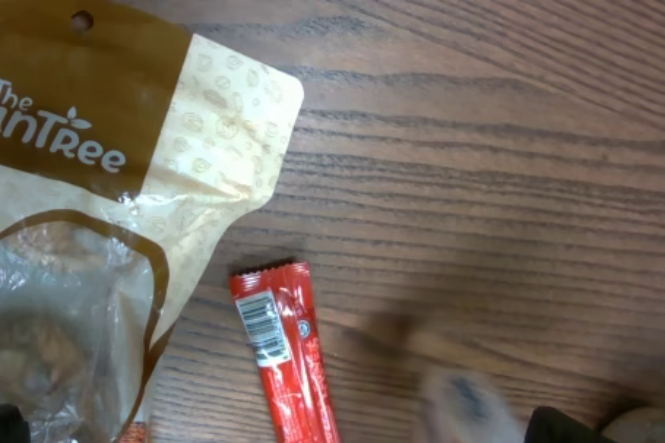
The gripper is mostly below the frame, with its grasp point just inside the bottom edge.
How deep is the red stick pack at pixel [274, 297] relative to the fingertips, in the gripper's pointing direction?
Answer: Roughly 0.100 meters ahead of the tips.
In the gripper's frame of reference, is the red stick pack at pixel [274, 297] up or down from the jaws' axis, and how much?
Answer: Move the gripper 0.027 meters down.
